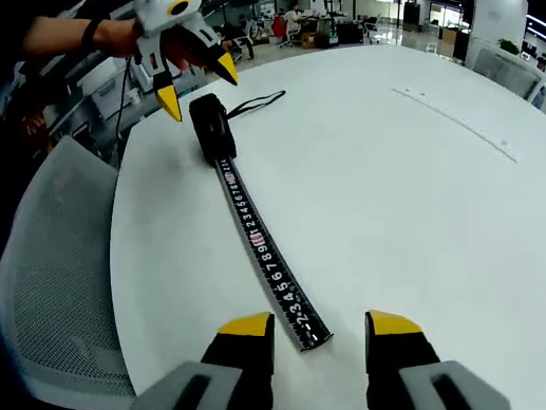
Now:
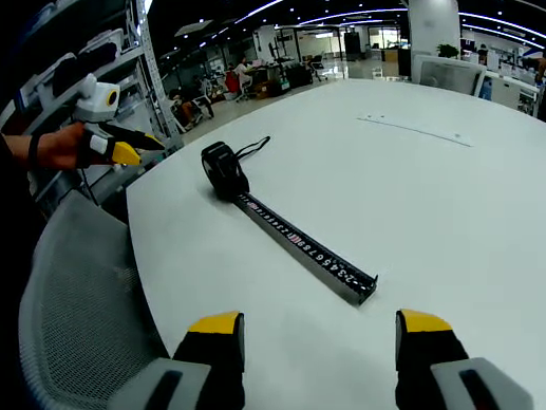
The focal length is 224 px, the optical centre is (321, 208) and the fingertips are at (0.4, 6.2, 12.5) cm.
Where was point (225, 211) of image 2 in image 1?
[204, 179]
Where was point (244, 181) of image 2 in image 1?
[230, 143]
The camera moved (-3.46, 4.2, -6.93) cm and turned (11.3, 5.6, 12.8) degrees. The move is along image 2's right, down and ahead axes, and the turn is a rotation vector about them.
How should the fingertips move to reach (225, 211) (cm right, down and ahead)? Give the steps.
In image 1: (204, 179)
Lens distortion: too large to triangulate
Depth by eye ≈ 32.3 cm
Right of the camera ≈ -14.9 cm
Down from the camera ≈ 0.5 cm
Offset = (right, down, depth) − fingertips = (-14.9, 0.5, 32.3) − (0.4, 6.2, 12.5) = (-15.3, -5.7, 19.8) cm
Between the fingers? no
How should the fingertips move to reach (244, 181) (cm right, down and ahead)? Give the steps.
In image 1: (230, 143)
Lens distortion: too large to triangulate
Depth by eye ≈ 33.5 cm
Right of the camera ≈ -12.1 cm
Down from the camera ≈ -4.3 cm
Offset = (right, down, depth) − fingertips = (-12.1, -4.3, 33.5) − (0.4, 6.2, 12.5) = (-12.5, -10.5, 21.0) cm
Between the fingers? no
